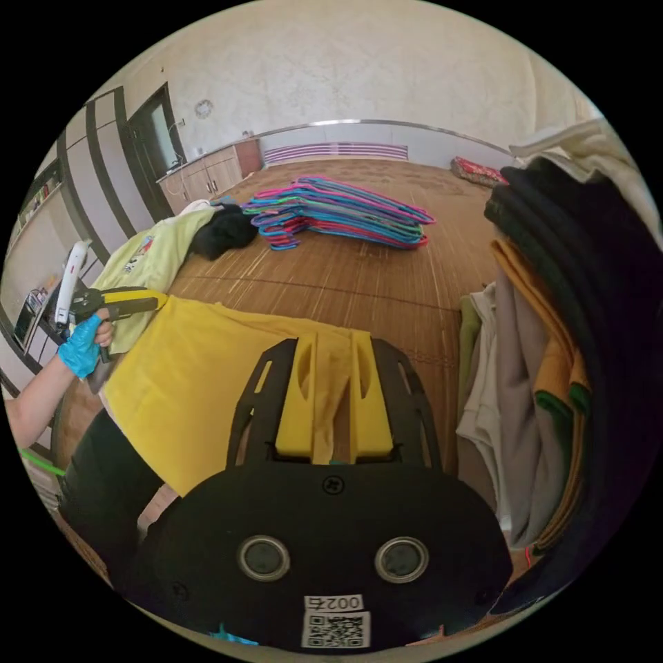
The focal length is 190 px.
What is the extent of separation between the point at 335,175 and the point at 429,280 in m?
1.111

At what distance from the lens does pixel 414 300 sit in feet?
1.153

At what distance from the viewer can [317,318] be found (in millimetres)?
336

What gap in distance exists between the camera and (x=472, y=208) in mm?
676

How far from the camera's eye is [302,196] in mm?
397

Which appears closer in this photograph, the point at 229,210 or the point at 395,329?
the point at 395,329

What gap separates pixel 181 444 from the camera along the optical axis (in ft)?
0.643

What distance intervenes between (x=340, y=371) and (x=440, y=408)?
153 mm

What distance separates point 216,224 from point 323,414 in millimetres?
589

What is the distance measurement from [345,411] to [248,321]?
0.206 metres

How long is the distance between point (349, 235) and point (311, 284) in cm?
21.2

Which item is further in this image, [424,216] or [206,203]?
[206,203]

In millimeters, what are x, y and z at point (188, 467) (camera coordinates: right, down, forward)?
(-198, 179, 180)

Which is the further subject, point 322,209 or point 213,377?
point 322,209

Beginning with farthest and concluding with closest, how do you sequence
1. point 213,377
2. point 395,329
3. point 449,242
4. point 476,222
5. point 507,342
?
point 476,222
point 449,242
point 395,329
point 213,377
point 507,342

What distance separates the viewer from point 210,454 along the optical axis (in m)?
0.194

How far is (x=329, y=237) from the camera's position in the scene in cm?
49.8

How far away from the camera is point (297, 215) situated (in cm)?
45.7

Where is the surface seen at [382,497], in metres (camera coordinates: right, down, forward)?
(0.014, 0.045, 0.041)

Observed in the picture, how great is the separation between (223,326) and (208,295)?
161mm

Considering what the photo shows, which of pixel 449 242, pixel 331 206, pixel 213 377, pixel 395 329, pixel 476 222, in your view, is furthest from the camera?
pixel 476 222

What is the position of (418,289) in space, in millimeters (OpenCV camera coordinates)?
(173, -95, 370)

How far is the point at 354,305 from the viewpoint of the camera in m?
0.350
